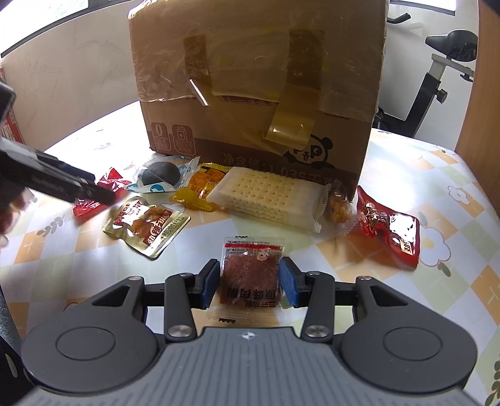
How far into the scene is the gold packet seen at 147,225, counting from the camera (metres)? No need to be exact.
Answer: About 0.21 m
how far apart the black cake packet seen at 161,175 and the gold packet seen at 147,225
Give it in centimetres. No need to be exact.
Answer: About 6 cm
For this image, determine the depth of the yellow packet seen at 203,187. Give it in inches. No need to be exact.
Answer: About 9 in
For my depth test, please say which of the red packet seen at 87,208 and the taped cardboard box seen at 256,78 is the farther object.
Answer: The red packet
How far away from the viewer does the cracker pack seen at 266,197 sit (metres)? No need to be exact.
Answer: About 0.21 m
